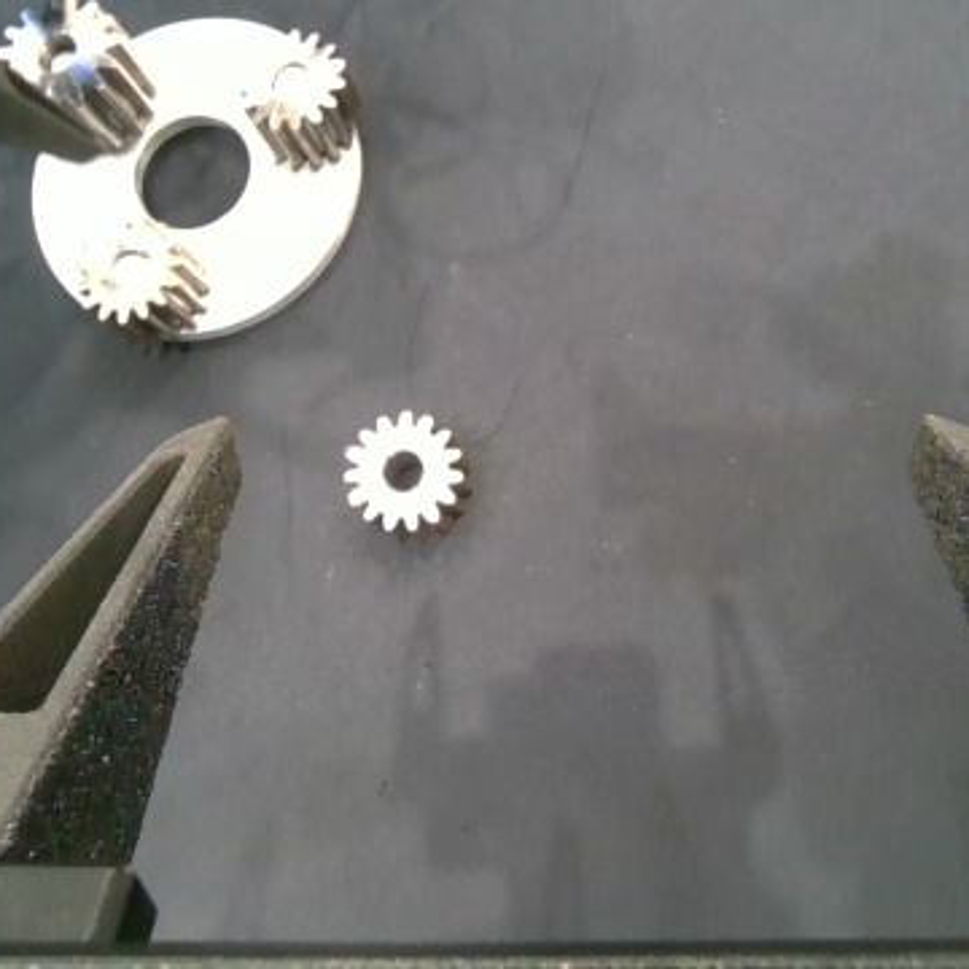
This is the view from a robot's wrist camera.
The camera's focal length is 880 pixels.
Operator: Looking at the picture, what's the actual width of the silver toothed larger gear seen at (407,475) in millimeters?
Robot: ~41 mm
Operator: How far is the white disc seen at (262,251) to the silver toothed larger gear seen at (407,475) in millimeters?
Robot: ~111 mm
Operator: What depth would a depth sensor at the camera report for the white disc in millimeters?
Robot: ~344 mm
